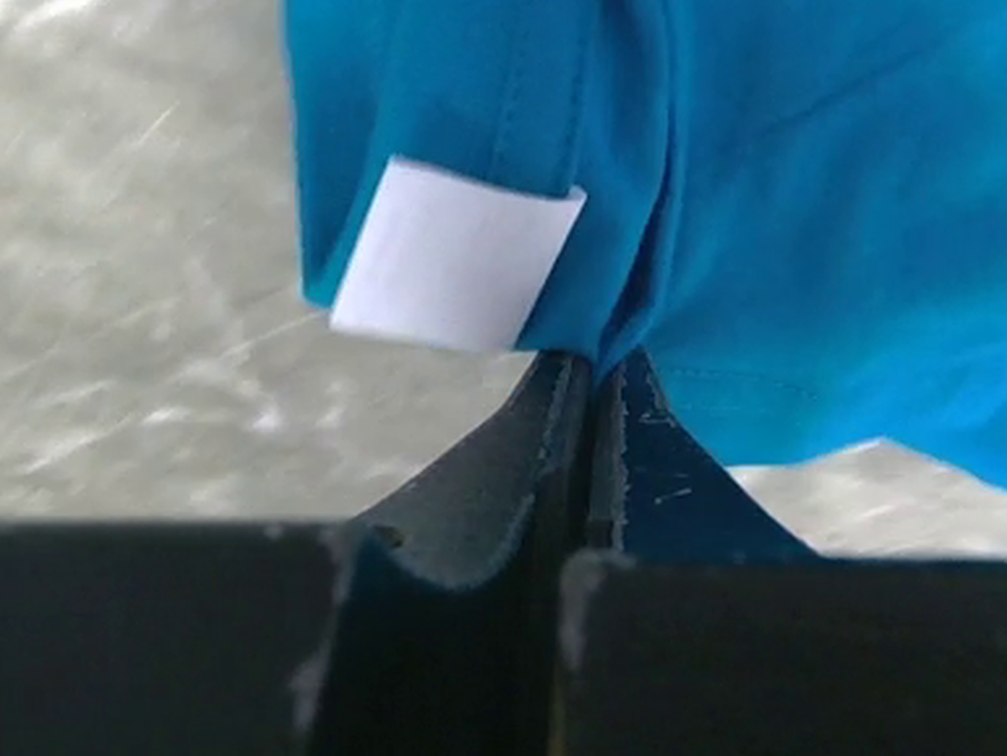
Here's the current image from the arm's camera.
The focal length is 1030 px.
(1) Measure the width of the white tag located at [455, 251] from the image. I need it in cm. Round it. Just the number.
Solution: 3
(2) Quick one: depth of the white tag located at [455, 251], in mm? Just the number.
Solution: 151
